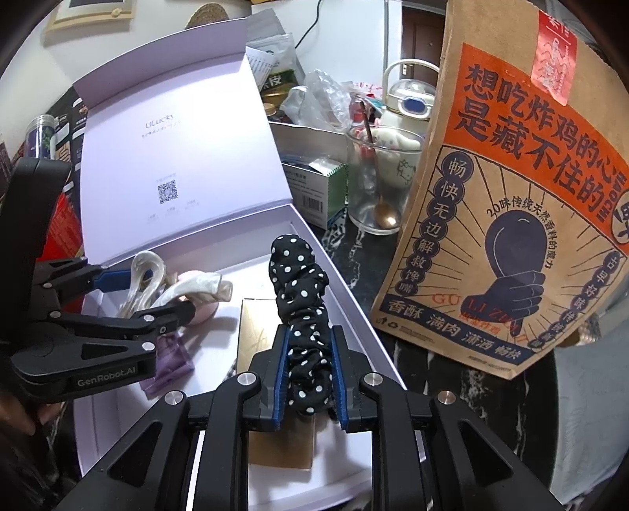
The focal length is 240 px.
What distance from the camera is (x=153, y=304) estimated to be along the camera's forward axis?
149mm

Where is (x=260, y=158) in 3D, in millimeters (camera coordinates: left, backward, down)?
(47, -208, -103)

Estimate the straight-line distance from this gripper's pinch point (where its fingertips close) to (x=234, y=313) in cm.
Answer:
10.1

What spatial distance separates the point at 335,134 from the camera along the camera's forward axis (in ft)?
0.712

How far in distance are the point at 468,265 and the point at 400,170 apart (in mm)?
190

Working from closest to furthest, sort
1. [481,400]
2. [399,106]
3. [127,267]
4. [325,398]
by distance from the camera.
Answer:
[325,398], [481,400], [127,267], [399,106]

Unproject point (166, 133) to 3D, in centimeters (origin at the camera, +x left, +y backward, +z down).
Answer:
(14.5, -18.6, -13.8)

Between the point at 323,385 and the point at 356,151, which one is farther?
the point at 356,151

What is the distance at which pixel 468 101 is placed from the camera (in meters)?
0.061

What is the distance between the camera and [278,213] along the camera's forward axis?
21.8cm

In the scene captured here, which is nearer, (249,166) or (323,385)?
(323,385)

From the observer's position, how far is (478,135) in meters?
0.069

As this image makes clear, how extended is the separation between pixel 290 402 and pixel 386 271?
0.173 metres

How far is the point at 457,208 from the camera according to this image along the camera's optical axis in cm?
9.7

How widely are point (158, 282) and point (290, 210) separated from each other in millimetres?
131

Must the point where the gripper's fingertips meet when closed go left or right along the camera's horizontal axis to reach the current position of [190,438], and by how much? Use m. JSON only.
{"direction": "left", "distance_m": 0.039}

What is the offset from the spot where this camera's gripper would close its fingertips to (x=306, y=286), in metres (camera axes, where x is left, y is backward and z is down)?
(0.002, 0.013, -0.028)

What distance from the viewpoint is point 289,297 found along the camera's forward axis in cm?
11.7

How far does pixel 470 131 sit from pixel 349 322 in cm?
13.3

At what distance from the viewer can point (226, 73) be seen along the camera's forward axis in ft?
0.653

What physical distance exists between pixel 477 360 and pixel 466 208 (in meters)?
0.132

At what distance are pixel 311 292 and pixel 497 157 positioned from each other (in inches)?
4.16

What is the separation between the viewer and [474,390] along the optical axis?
0.486 ft

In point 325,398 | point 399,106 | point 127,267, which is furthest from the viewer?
point 399,106

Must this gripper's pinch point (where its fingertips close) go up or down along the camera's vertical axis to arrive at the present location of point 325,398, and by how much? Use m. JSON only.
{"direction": "down", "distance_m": 0.021}

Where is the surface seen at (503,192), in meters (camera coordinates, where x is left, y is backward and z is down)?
(-0.086, -0.078, -0.034)
